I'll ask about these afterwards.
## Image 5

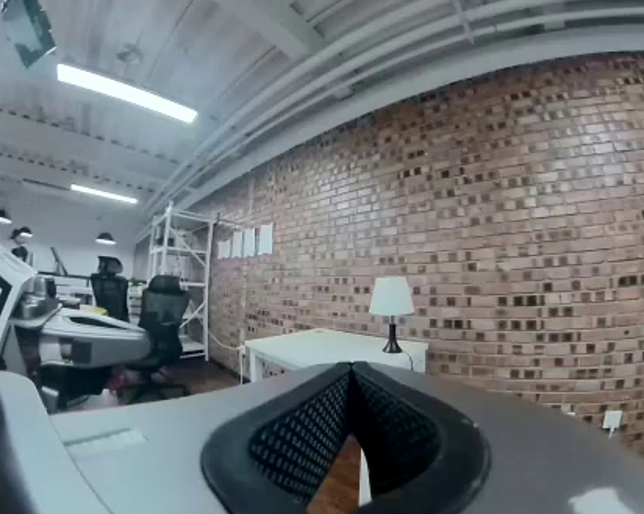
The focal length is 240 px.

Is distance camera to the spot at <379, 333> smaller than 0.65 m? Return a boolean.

false

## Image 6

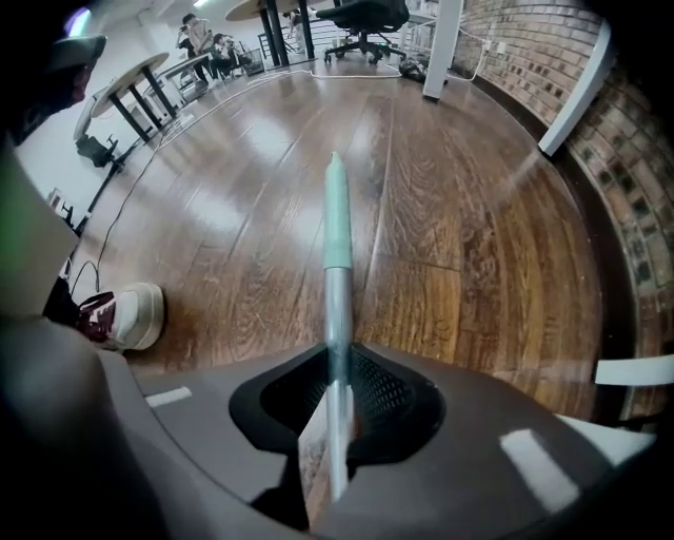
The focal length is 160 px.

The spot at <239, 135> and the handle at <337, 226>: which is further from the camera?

the spot at <239, 135>

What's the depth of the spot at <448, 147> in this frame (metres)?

approx. 0.22 m

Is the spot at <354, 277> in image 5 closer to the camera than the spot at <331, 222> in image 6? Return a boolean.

false

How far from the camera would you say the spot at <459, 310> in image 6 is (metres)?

approx. 0.14 m

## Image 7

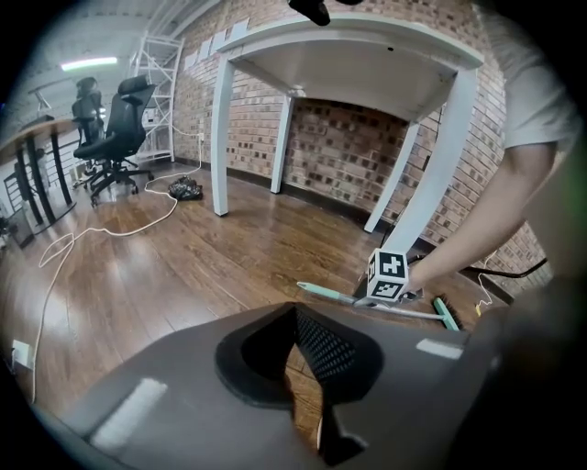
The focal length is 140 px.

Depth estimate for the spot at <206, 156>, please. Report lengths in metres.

approx. 1.29 m

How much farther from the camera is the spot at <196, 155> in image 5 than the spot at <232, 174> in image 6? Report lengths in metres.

2.45 m

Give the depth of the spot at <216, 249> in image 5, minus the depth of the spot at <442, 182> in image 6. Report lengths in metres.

2.83 m

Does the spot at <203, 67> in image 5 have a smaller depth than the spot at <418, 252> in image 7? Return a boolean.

false

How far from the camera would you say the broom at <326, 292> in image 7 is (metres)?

approx. 0.36 m

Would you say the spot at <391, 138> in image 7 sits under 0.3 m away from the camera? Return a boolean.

false

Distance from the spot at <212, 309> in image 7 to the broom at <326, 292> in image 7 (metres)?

approx. 0.31 m

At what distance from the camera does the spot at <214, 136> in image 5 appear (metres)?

approx. 2.31 m

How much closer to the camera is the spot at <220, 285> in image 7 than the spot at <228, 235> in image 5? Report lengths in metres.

2.45 m

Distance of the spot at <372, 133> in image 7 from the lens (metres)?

approx. 0.63 m

